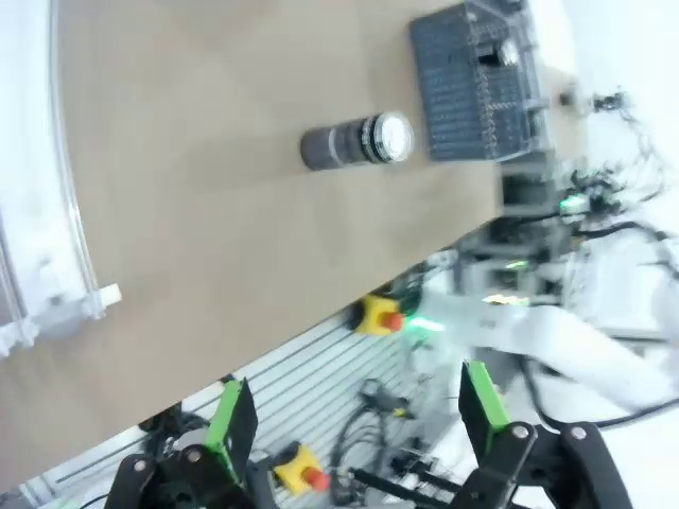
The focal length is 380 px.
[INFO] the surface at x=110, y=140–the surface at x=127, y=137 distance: 1.8 cm.
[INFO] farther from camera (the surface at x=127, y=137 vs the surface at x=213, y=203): The surface at x=213, y=203.
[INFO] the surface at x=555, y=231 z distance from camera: 247.6 cm.
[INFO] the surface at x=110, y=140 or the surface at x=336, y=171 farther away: The surface at x=336, y=171.
